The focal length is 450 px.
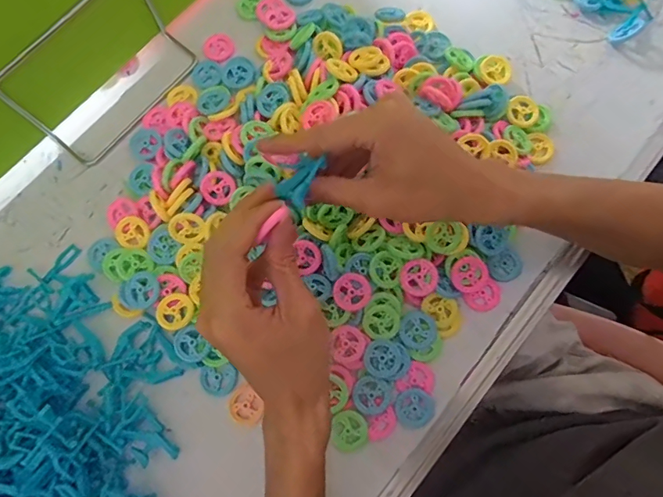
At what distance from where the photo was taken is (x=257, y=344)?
0.796 ft

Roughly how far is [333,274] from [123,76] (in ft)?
0.948

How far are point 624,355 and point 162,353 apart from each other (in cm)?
50.7

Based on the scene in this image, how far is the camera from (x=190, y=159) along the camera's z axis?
0.389 metres

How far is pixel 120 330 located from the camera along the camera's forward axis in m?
0.370

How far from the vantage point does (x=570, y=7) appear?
0.446 meters

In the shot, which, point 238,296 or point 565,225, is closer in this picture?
point 238,296

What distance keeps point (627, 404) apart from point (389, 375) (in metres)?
0.264

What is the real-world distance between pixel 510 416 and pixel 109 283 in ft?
1.371

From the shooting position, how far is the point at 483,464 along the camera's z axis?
1.526 ft

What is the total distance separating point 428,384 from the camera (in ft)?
1.187

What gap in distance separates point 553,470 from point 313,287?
0.314 m

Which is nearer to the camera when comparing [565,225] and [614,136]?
[565,225]

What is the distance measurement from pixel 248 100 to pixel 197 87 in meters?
0.070

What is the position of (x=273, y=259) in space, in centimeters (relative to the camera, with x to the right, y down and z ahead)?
(-3.4, 0.7, 26.0)

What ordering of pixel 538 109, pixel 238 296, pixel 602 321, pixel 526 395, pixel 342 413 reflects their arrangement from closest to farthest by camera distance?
pixel 238 296, pixel 342 413, pixel 538 109, pixel 526 395, pixel 602 321

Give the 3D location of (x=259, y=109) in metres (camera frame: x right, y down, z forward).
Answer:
(-0.063, -0.121, 0.393)

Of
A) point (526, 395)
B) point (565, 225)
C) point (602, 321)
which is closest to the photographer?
point (565, 225)

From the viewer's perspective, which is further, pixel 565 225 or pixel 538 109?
pixel 538 109

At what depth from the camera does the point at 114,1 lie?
42.8 cm

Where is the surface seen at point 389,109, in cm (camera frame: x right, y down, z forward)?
(3.3, -7.9, 25.7)

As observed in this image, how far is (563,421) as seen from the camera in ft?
1.508

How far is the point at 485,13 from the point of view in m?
0.461
